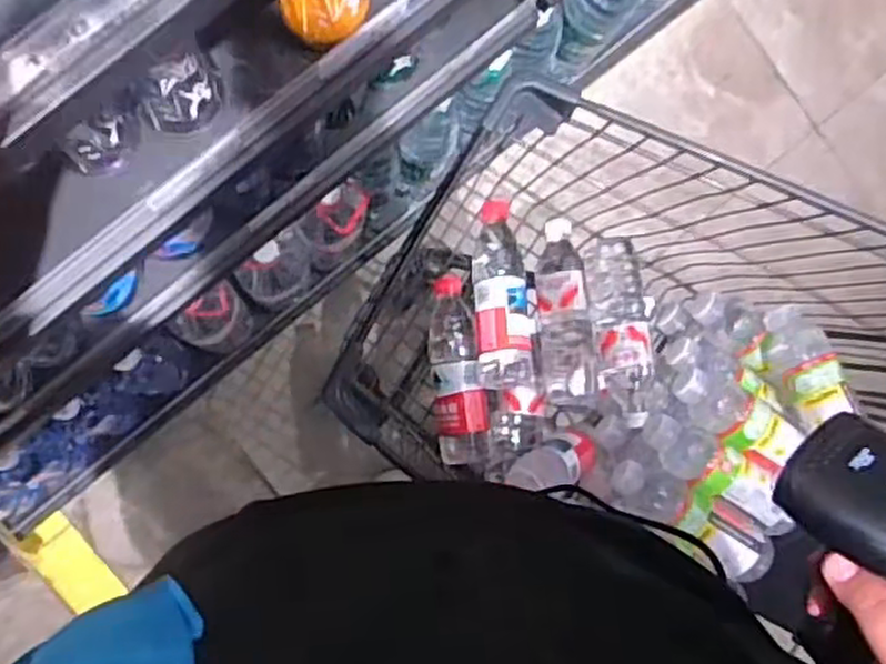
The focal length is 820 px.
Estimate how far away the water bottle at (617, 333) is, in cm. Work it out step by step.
Opposite edges: (612, 237), (632, 428)
Real size ≈ 23.1 cm
Size in the image = √((632 − 612)² + (428 − 237)²) = 192 px
Distance from the camera = focal length × real size ÷ size in the image = 820 × 23.1 ÷ 192 = 98.7 cm
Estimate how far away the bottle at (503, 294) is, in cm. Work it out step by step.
Opposite edges: (493, 199), (507, 389)
Real size ≈ 23.4 cm
Size in the image = √((507 − 493)² + (389 − 199)²) = 191 px
Distance from the camera = focal length × real size ÷ size in the image = 820 × 23.4 ÷ 191 = 100.5 cm
